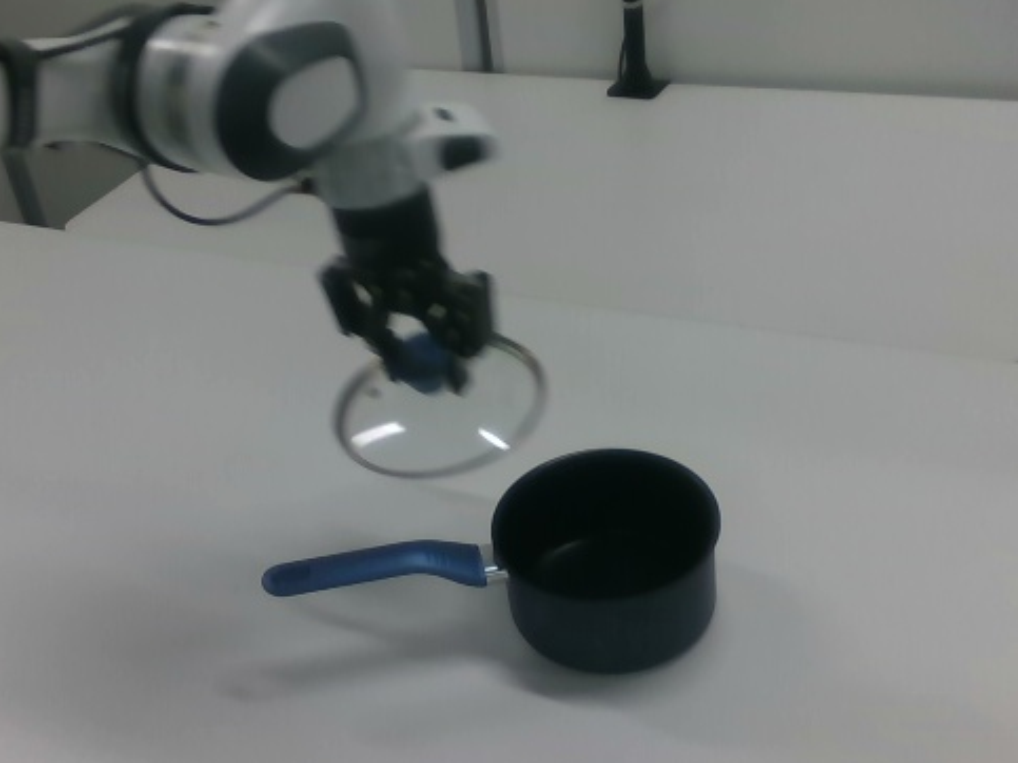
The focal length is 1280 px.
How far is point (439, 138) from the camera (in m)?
0.86
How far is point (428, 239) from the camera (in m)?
0.90
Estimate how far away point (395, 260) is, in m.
0.89
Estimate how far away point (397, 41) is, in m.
0.82
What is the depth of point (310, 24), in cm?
76.9
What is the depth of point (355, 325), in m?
0.98
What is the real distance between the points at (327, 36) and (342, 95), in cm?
3.6
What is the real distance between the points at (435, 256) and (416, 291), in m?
0.03
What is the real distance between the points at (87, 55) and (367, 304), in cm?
27.2
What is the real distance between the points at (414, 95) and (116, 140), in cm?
19.5
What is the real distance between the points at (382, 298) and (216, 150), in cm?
22.2
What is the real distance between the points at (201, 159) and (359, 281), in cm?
20.3
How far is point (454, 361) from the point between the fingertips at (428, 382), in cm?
4.6
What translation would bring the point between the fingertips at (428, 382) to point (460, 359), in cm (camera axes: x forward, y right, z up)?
-4.3, 2.4, 1.8
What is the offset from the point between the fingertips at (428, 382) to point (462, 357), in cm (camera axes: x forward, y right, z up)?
-4.2, 2.6, 2.0
